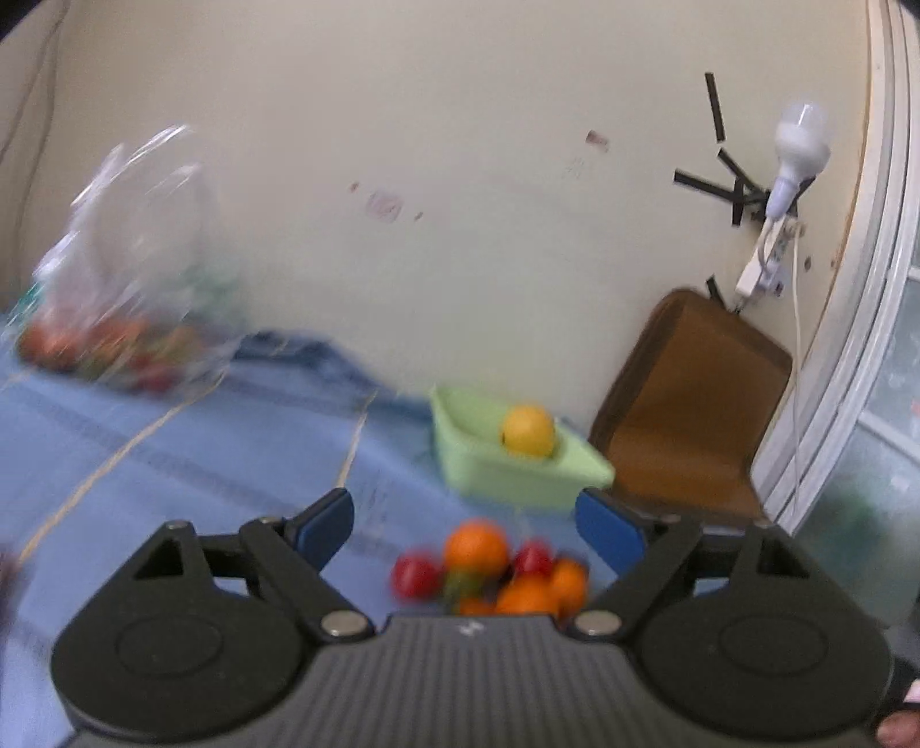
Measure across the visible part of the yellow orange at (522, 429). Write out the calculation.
Real size ≈ 5.9 cm
Opposite edges: (500, 426), (556, 436)
Size in the image = √((556 − 500)² + (436 − 426)²) = 57 px
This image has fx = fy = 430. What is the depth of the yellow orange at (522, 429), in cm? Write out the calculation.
Distance from the camera = focal length × real size ÷ size in the image = 430 × 5.9 ÷ 57 = 44.5 cm
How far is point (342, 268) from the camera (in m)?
0.435
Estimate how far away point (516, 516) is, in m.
0.358
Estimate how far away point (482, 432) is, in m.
0.495
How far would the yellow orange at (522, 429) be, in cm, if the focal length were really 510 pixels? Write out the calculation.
Distance from the camera = focal length × real size ÷ size in the image = 510 × 5.9 ÷ 57 = 52.8 cm
